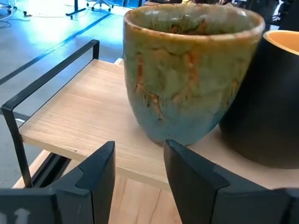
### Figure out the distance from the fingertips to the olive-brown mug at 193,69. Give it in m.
~0.059 m

